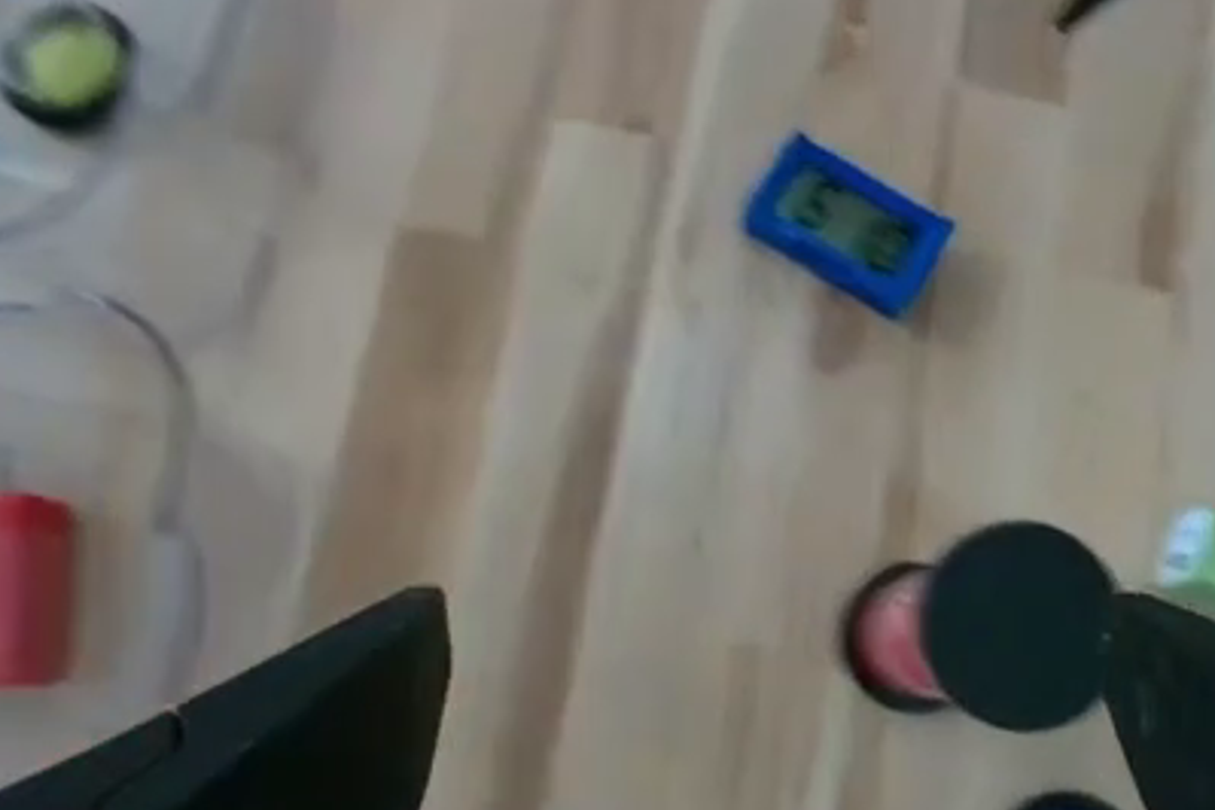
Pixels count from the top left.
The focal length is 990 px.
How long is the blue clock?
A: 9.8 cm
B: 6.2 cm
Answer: B
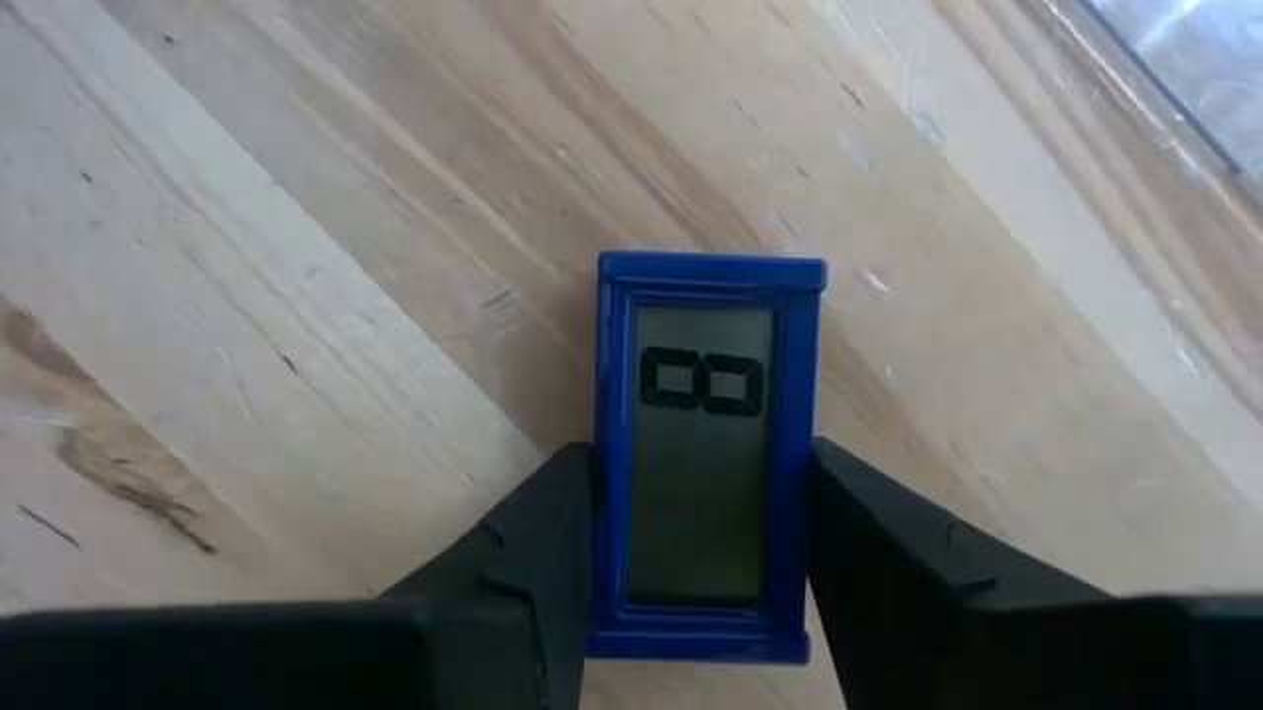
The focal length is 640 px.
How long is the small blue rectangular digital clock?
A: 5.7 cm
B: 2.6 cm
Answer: A
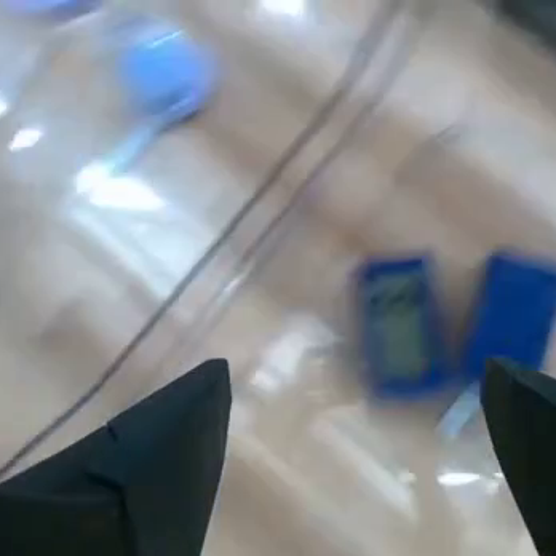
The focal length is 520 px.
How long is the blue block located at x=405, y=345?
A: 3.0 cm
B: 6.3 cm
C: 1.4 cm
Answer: B
